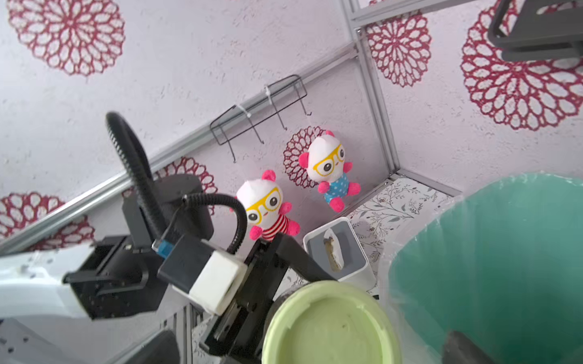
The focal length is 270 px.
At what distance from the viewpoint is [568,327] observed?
27.0cm

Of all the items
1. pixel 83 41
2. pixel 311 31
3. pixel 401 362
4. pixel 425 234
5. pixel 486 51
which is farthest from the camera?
pixel 311 31

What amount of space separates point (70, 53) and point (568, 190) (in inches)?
30.80

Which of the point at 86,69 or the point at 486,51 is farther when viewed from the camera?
the point at 86,69

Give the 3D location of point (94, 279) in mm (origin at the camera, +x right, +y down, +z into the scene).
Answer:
(-180, 85, 260)

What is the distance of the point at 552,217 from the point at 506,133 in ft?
0.99

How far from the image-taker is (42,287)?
27.4 cm

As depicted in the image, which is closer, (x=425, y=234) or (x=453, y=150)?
(x=425, y=234)

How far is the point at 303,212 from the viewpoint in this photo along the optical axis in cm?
82.1

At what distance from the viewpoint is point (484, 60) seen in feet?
1.52

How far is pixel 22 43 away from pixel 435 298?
76.6 cm

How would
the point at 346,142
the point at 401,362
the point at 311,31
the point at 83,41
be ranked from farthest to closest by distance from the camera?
the point at 346,142 → the point at 311,31 → the point at 83,41 → the point at 401,362

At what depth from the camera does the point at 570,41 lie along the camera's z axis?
0.819 feet

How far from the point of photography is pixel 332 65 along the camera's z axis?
0.70 m

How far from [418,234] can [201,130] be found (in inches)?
20.99

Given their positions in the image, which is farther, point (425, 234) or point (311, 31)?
point (311, 31)

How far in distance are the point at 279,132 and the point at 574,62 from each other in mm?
564

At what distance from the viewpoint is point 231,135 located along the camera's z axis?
673 millimetres

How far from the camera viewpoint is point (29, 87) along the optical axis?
550 mm

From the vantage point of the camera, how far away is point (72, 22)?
0.54 metres

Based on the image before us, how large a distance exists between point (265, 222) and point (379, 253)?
0.28 metres

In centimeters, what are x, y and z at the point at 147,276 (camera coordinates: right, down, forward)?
(-13.2, 8.2, 25.9)

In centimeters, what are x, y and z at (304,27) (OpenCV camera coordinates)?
(3.5, -35.4, 68.5)
